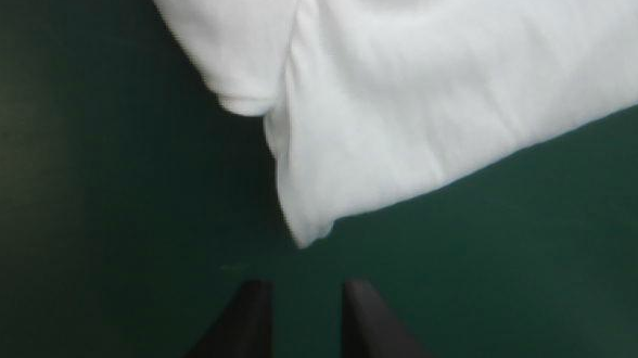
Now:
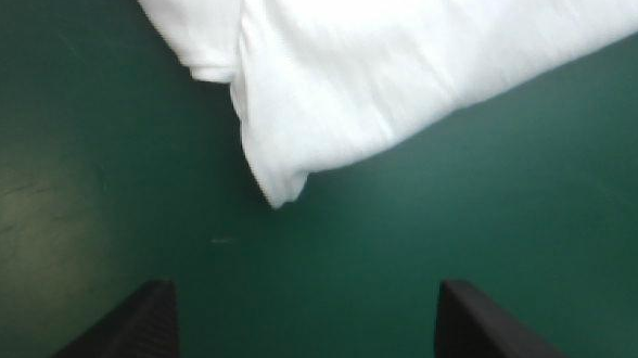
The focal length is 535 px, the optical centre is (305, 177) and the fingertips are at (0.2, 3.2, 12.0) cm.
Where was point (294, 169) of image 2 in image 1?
[333, 216]
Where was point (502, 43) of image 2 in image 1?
[583, 84]
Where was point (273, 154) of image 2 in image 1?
[313, 203]
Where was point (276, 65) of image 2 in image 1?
[325, 101]
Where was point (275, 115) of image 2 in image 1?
[320, 161]
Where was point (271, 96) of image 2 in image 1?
[318, 138]
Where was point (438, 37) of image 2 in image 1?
[513, 73]
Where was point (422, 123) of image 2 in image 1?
[478, 165]
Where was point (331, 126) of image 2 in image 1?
[378, 167]
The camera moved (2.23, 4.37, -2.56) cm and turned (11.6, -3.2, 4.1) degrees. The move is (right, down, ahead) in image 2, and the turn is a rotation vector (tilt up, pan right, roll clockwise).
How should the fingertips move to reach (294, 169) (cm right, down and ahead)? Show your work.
Same point in image 1: (333, 216)
Lens distortion: small
Without the rotation = (333, 216) rotated by (-11.6, 3.2, -4.1) degrees = (372, 325)
Parallax in y = 325 - 169 = 156 px
Pixels from centre = 325 - 177 = 148 px
Depth = (focal length · move down - pixels from centre · move ahead) / parallax = (535 · 4.37 - 148 · (-2.56)) / 156 = (2337.95 - (-378.88)) / 156 = 2716.83 / 156 = 17.4 cm
Right of the camera = (x - centre x) · depth / focal length = (294 - 305) · 17.4 / 535 = -0.4 cm
Down from the camera = (y - centre y) · depth / focal length = (169 - 177) · 17.4 / 535 = -0.3 cm
From the fingertips = (right, down, depth) - fingertips = (-0.4, -0.3, 17.4) - (0.2, 3.2, 12.0) = (-0.6, -3.5, 5.4) cm
Between the fingers? no
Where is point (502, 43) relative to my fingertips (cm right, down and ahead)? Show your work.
Same point in image 1: (583, 84)
Lens distortion: small
Without the rotation = (583, 84) rotated by (-11.6, 3.2, -4.1) degrees = (613, 171)
Parallax in y = 171 - 43 = 128 px
Pixels from centre = 171 - 177 = -6 px
Depth = (focal length · move down - pixels from centre · move ahead) / parallax = (535 · 4.37 - (-6) · (-2.56)) / 128 = (2337.95 - 15.36) / 128 = 2322.59 / 128 = 18.1 cm
Right of the camera = (x - centre x) · depth / focal length = (502 - 305) · 18.1 / 535 = 6.7 cm
Down from the camera = (y - centre y) · depth / focal length = (43 - 177) · 18.1 / 535 = -4.5 cm
From the fingertips = (right, down, depth) - fingertips = (6.7, -4.5, 18.1) - (0.2, 3.2, 12.0) = (6.5, -7.7, 6.1) cm
Between the fingers? no
